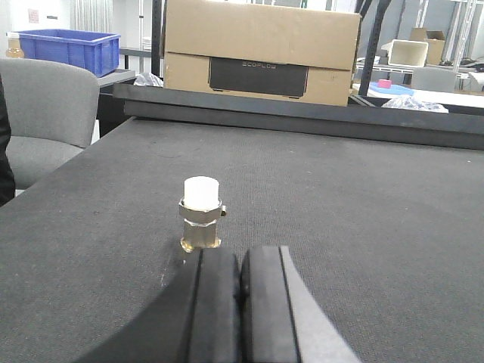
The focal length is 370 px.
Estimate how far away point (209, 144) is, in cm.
77.6
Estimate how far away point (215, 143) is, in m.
0.785
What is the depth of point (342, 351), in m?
0.069
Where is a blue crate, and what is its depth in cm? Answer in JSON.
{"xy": [69, 49], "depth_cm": 134.7}
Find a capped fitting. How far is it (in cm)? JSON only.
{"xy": [202, 215], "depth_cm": 34.9}
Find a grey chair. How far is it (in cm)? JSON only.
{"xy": [45, 113], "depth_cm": 113.6}
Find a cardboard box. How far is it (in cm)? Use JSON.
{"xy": [261, 49], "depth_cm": 85.1}
